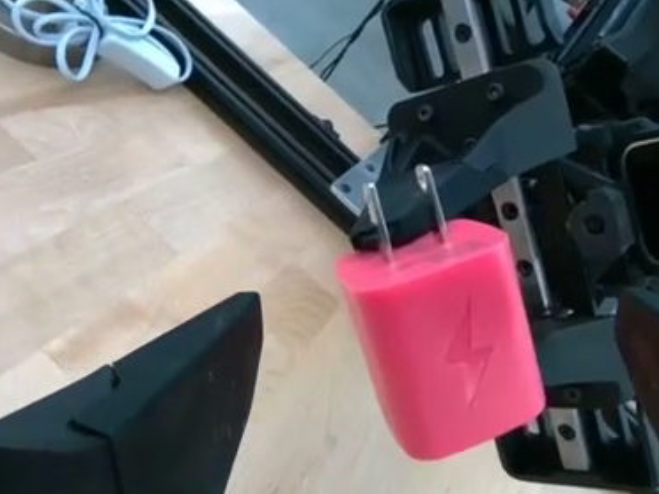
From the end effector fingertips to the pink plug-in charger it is 0.4 cm.
